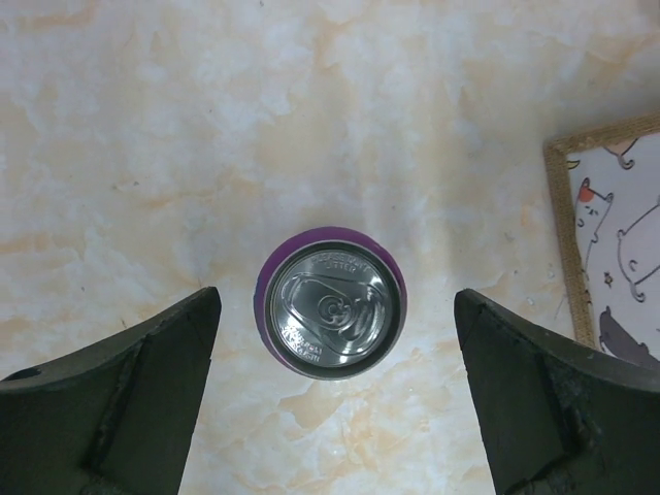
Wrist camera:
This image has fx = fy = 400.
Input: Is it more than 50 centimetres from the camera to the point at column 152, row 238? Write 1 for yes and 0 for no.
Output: 0
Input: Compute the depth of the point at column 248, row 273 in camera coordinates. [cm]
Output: 26.6 centimetres
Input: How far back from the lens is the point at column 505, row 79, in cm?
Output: 27.4 centimetres
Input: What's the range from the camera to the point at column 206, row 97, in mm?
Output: 263 millimetres
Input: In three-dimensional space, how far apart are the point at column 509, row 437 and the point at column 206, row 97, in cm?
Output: 25.3 centimetres
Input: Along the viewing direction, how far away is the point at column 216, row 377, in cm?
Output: 26.5 centimetres
